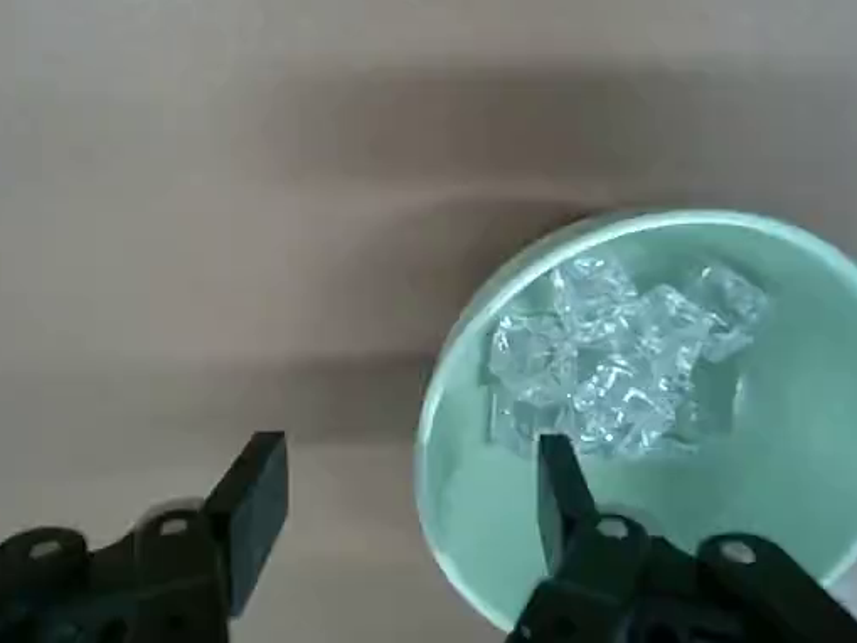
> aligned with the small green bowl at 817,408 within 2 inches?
no
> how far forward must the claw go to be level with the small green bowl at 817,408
about 1.5 centimetres
